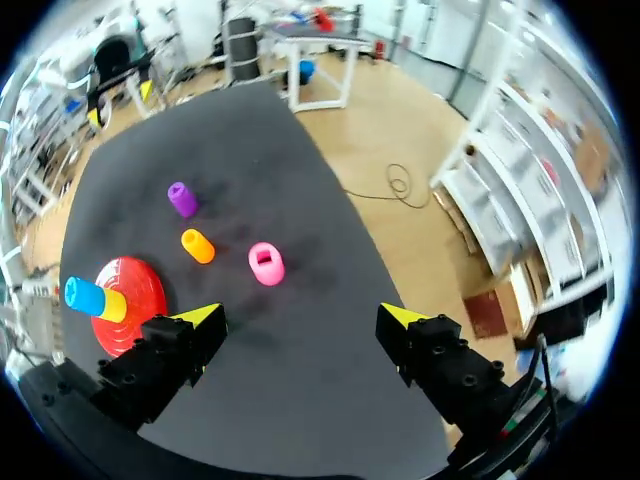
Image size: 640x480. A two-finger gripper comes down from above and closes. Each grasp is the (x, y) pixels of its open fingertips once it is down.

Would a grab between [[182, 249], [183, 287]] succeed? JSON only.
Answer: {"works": false, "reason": "slips"}

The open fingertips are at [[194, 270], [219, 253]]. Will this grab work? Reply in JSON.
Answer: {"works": false, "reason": "slips"}

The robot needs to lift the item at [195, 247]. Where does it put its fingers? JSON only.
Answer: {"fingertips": [[189, 262], [211, 234]]}

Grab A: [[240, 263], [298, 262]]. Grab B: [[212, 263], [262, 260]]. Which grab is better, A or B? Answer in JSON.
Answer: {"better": "A", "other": "finger_hits_object"}

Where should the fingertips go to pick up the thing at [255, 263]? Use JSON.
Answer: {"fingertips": [[247, 276], [288, 257]]}

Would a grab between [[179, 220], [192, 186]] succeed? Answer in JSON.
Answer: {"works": true}

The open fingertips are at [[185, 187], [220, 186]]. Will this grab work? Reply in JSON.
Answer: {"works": false, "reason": "slips"}

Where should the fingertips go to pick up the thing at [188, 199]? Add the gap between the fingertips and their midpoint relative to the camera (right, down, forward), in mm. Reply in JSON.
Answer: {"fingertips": [[172, 213], [197, 191]], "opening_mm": 54, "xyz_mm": [-195, -49, 292]}

